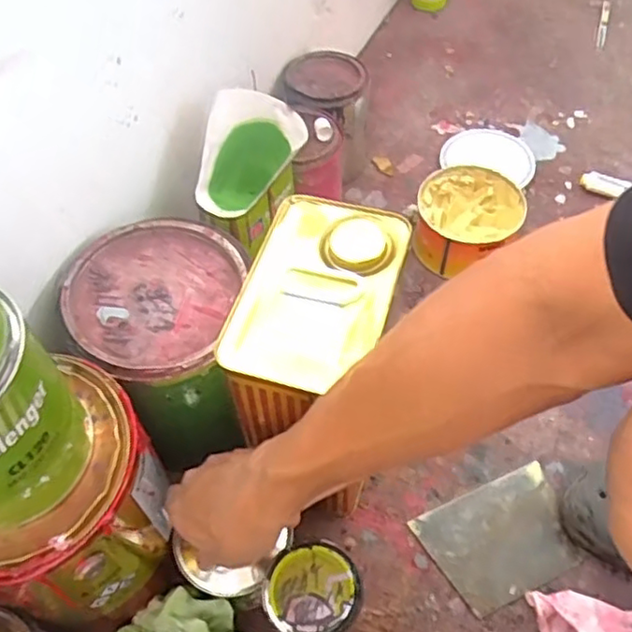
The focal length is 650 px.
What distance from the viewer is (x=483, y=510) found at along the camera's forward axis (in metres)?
0.607

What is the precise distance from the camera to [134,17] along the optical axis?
1.784 ft

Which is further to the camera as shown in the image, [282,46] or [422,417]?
[282,46]

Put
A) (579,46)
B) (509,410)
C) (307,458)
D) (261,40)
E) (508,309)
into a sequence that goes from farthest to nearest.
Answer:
(579,46) → (261,40) → (307,458) → (509,410) → (508,309)

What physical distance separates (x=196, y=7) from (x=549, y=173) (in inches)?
20.06

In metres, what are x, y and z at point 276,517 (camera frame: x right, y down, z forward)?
(-0.025, 0.126, 0.405)

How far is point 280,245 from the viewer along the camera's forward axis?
493 mm

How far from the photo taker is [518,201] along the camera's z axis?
2.474 feet

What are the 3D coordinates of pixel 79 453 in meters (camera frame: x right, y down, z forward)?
(-0.157, 0.091, 0.426)

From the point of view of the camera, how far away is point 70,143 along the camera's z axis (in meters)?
0.537

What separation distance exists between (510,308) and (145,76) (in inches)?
17.03

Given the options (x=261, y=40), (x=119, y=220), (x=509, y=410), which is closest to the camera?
(x=509, y=410)

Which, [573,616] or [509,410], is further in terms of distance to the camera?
[573,616]

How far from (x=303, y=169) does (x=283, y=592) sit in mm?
435

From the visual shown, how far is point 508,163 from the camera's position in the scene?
34.31 inches

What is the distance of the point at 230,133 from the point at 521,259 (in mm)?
447

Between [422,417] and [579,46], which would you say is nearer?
[422,417]

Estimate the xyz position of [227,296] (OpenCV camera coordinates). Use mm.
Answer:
(-76, -16, 552)

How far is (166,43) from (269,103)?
110 millimetres

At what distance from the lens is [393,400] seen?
12.83 inches

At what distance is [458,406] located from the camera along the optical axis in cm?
30.8

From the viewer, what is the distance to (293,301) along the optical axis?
45.9cm

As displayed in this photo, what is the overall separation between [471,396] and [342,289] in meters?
0.179
